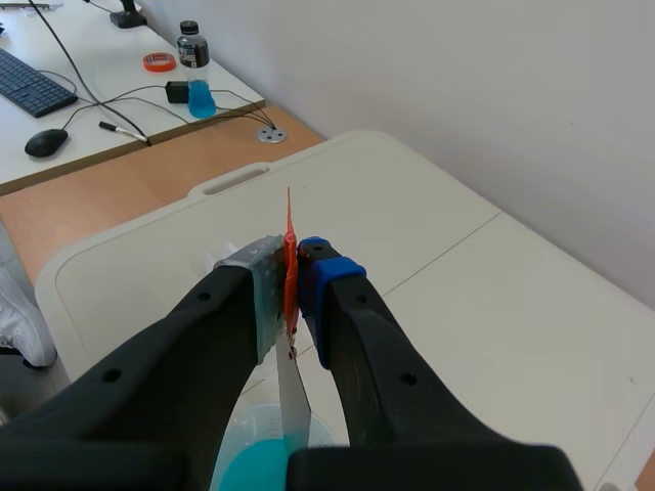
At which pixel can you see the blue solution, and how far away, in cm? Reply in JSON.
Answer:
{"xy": [251, 475], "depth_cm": 30.5}

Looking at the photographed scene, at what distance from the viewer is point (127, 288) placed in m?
0.43

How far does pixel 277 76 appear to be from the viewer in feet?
3.58

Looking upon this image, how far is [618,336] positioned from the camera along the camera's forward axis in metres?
0.45

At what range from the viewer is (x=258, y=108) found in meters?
1.14

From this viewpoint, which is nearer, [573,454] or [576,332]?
[573,454]

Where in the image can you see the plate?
(293, 393)

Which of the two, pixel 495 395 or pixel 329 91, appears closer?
pixel 495 395

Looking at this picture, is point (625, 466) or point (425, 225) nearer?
point (625, 466)

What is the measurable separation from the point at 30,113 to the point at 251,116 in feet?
1.82

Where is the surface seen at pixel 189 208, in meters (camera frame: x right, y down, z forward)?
(-0.188, -0.046, 0.525)

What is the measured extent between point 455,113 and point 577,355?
464mm

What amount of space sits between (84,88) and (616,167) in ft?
4.18

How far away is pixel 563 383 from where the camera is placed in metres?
0.40

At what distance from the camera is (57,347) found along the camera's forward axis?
38.5 cm

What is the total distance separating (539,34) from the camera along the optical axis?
1.830 feet

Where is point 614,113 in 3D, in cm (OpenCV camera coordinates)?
(37.9, -17.6, 53.2)

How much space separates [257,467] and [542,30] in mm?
638

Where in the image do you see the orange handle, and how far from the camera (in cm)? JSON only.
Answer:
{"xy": [291, 257], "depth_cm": 12.3}

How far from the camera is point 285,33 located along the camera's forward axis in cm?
98.3
